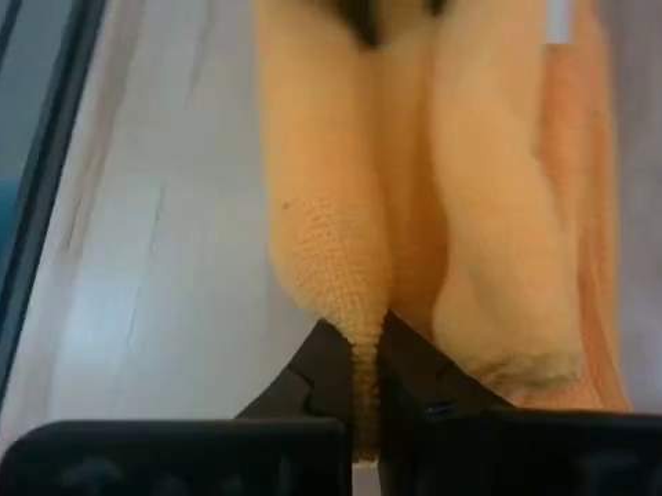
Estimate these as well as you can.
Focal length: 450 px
Input: Depth estimate for the spot at pixel column 584, row 199, please. In centimetres, please. No need to be exact.
Output: 13 centimetres or so.
Input: Estimate how far from the lens the spot at pixel column 322, row 58 is. In centimetres, please. No need to be exact.
Output: Roughly 13 centimetres from the viewpoint.
Input: What depth does the camera see the spot at pixel column 510, row 44 at in centimetres? No need to be exact.
Output: Its depth is about 12 centimetres.
Input: Roughly how far is the spot at pixel column 91, row 236 from the spot at pixel column 655, row 211 in the actual scene in centimetres? No need to be exact.
Output: 20 centimetres
Input: From this vantage point, how far off is the spot at pixel column 655, row 211 in centimetres? No need to be exact.
Output: Depth: 13 centimetres.
